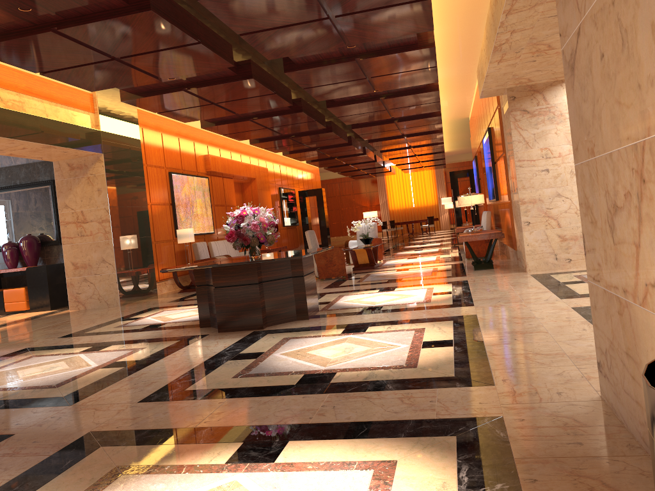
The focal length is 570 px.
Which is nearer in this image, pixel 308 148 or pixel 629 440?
pixel 629 440

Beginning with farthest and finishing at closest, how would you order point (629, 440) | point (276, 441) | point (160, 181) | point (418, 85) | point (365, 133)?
point (365, 133), point (160, 181), point (418, 85), point (276, 441), point (629, 440)

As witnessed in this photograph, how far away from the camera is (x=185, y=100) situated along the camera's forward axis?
9116 millimetres

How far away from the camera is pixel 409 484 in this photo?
219cm

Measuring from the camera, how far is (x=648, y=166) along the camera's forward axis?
73.1 inches

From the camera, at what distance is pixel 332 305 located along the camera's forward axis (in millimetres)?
7247

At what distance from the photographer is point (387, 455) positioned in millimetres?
2474

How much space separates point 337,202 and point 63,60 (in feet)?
90.7

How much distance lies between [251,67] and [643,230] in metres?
7.08

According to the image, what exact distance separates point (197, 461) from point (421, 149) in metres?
18.1

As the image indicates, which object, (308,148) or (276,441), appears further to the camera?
(308,148)

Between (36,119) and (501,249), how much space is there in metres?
9.40

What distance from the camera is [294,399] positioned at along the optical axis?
344 cm

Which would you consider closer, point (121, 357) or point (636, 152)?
point (636, 152)

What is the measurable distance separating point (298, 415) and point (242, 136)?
10.6m

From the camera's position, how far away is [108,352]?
5.70 metres

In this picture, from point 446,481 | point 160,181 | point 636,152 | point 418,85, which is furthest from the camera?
point 160,181

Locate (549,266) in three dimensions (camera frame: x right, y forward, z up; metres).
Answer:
(3.24, 8.27, -0.63)

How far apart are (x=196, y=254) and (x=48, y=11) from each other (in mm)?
7594

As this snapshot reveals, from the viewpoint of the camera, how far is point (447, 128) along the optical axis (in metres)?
21.8

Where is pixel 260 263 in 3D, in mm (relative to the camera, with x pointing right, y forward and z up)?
(-727, 6160, -445)

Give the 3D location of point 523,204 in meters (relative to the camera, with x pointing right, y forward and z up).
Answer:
(2.88, 8.33, 0.27)

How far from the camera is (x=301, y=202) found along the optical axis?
2251 centimetres
